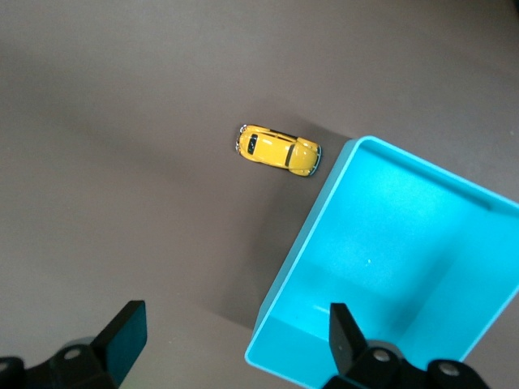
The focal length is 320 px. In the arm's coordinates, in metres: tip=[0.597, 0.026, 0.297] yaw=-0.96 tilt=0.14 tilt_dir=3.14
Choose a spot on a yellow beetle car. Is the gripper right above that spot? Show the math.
Yellow beetle car: pixel (262, 145)
Where the gripper would land: (268, 190)
Error right in the picture ≈ -0.006 m
Error up in the picture ≈ 0.066 m
Picture right, in the arm's axes = (cos(yaw), sin(yaw)) = (cos(-0.96), sin(-0.96)) = (0.574, -0.819)
Picture up, in the arm's axes = (-sin(yaw), cos(yaw)) = (0.819, 0.574)
Move = error right * picture right + error up * picture up = -0.006 * (0.574, -0.819) + 0.066 * (0.819, 0.574) = (0.051, 0.043) m
Goal = tip + move = (0.597, 0.026) + (0.051, 0.043) = (0.648, 0.069) m
Distance to move = sqrt(0.051^2 + 0.043^2) = 0.067 m
Lined up (within 0.02 m)? 0.067 >= 0.02, so no
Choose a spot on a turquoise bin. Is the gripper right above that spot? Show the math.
Turquoise bin: pixel (402, 241)
Where the gripper would land: (268, 190)
Error right in the picture ≈ 0.191 m
Error up in the picture ≈ -0.071 m
Picture right, in the arm's axes = (cos(yaw), sin(yaw)) = (cos(-0.96), sin(-0.96)) = (0.574, -0.819)
Picture up, in the arm's axes = (-sin(yaw), cos(yaw)) = (0.819, 0.574)
Move = error right * picture right + error up * picture up = 0.191 * (0.574, -0.819) + (-0.071) * (0.819, 0.574) = (0.051, -0.197) m
Goal = tip + move = (0.597, 0.026) + (0.051, -0.197) = (0.648, -0.171) m
Distance to move = sqrt(0.051^2 + (-0.197)^2) = 0.203 m
Lined up (within 0.02 m)? 0.203 >= 0.02, so no
